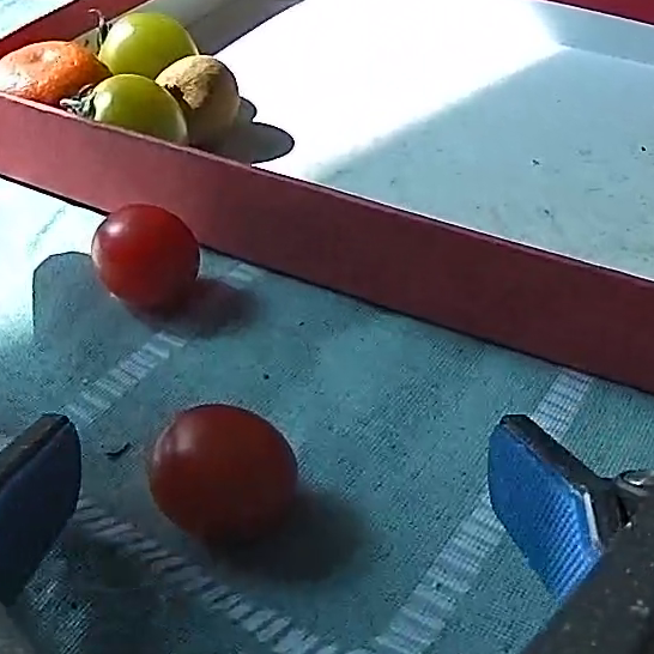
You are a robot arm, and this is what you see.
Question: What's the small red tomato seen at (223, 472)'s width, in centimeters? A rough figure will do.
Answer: 3

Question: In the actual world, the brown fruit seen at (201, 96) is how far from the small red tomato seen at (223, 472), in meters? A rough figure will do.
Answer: 0.15

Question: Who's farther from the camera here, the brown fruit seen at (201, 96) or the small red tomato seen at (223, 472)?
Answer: brown fruit

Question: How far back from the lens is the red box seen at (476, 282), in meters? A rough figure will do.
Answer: 0.20

